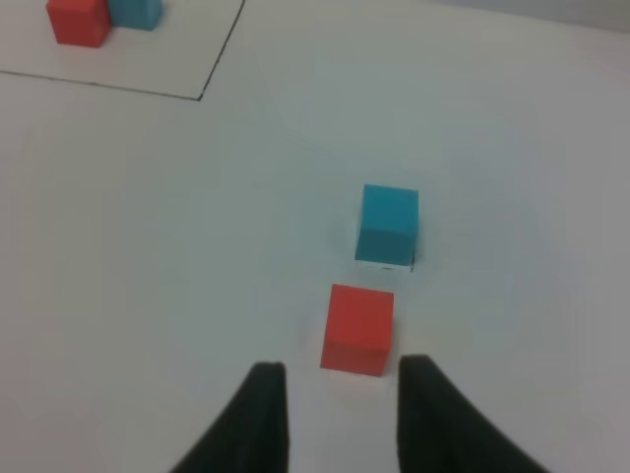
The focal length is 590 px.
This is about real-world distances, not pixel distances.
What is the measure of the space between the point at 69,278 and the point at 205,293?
3.59 inches

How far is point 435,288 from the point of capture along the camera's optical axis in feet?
1.352

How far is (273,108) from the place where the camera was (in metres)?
0.524

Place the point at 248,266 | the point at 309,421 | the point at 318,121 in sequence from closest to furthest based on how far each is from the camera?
the point at 309,421
the point at 248,266
the point at 318,121

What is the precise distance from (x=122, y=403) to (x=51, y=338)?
6.6 centimetres

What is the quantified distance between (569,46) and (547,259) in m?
0.292

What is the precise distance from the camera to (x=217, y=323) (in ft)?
1.261

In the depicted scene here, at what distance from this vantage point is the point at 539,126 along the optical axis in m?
0.528

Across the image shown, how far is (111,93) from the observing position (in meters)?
0.524

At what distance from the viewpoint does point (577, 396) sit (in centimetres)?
36.6

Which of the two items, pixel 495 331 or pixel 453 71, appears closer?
pixel 495 331

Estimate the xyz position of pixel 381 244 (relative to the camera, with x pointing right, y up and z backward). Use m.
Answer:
(0.047, -0.003, -0.409)

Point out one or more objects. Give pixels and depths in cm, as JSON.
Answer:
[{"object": "blue cube", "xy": [388, 225], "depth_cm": 40.1}, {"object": "template", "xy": [80, 20], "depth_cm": 52.6}, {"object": "red cube", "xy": [357, 328], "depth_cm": 34.6}]

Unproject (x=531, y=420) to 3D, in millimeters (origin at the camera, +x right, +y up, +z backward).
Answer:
(129, -107, -355)

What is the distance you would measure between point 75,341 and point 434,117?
0.346 m

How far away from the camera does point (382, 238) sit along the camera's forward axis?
1.326 feet

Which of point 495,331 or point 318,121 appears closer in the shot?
point 495,331

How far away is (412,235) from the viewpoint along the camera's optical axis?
1.310 feet
